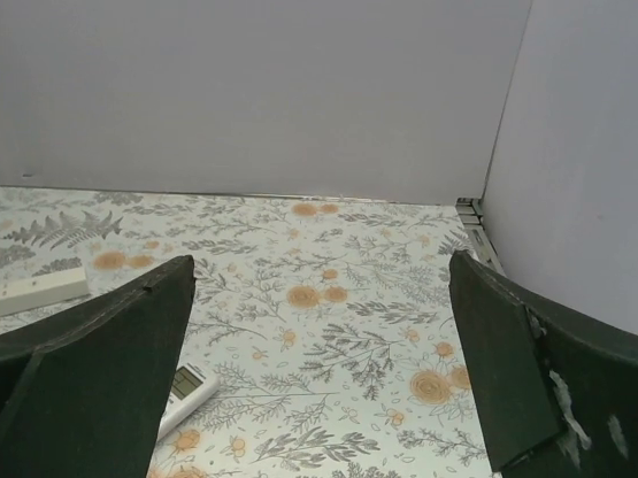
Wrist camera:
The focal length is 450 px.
### How far forward along the gripper's pointing direction does the white remote near (193, 383) sit relative to the gripper's fingertips? I need it in cm.
approximately 6.1 cm

